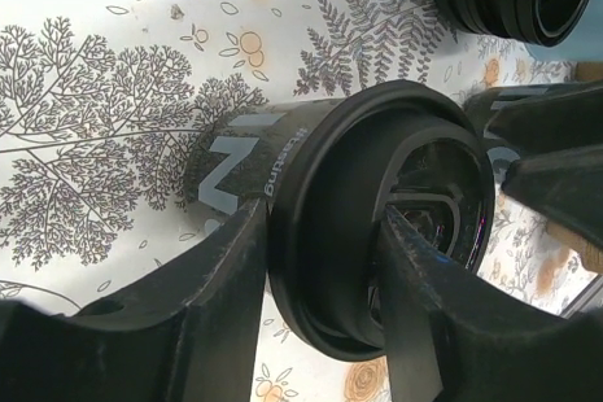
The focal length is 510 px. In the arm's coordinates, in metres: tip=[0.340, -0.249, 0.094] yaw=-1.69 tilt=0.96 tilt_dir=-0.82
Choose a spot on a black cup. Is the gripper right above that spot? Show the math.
Black cup: at (328, 161)
Where the gripper would land: (220, 181)
Offset right in the picture ≈ -0.002 m
Offset up in the picture ≈ 0.017 m
Picture right, in the arm's axes = (cos(yaw), sin(yaw)) = (cos(-1.69), sin(-1.69)) = (-0.119, -0.993)
Picture up, in the arm's axes = (-sin(yaw), cos(yaw)) = (0.993, -0.119)
Move = offset right × picture right + offset up × picture up = -0.002 × (-0.119, -0.993) + 0.017 × (0.993, -0.119) = (0.017, 0.000) m
New position = tip + move = (0.340, -0.249) + (0.017, 0.000) = (0.357, -0.249) m
Length of the move = √(0.017² + 0.000²) = 0.017 m
Lined up (within 0.02 m)? 0.017 < 0.02, so yes
